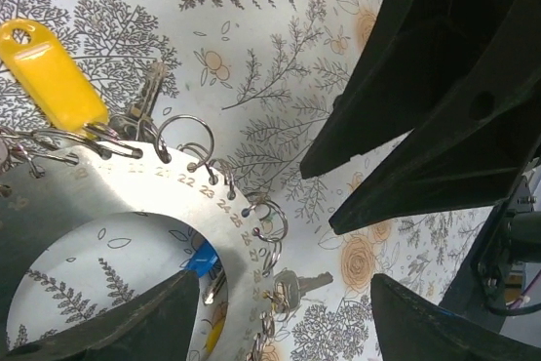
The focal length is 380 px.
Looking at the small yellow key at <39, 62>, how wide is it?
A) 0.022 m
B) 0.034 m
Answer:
A
